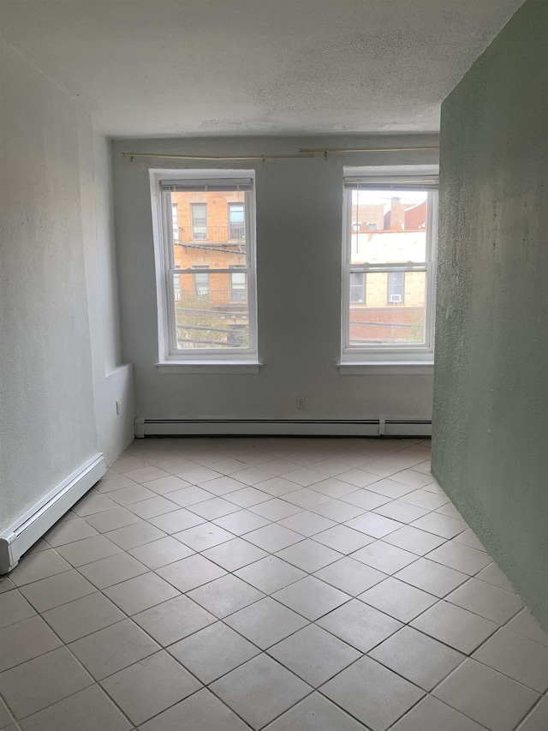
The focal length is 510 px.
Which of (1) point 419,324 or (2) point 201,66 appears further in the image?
(1) point 419,324

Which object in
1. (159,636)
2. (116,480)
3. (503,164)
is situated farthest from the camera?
(116,480)

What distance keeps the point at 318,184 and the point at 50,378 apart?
2595 millimetres

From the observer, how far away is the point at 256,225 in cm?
422

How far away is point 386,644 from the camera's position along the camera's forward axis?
1.88m

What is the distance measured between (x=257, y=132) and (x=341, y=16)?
1.83 meters

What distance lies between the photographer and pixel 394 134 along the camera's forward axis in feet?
13.3

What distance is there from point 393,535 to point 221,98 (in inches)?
109

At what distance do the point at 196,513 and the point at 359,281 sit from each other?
2475 millimetres

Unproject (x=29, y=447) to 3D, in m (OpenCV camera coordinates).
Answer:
(-1.25, 0.42, 2.60)

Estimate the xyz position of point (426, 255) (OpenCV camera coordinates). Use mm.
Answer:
(1323, -949, 4422)

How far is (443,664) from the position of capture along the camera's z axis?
1.77 meters

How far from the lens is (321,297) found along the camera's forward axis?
4285 mm

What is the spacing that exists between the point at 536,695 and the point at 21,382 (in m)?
2.48

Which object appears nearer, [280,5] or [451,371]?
[280,5]

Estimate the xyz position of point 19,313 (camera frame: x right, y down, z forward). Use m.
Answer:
(-1.26, -0.26, 2.52)

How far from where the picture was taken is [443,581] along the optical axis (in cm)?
228

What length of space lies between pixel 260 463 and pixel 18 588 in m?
1.91

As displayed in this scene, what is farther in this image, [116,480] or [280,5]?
[116,480]

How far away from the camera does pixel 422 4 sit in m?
2.13

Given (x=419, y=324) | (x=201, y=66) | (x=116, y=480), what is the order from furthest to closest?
(x=419, y=324) > (x=116, y=480) > (x=201, y=66)

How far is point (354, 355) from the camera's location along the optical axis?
4.50 meters

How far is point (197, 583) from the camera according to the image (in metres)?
2.28
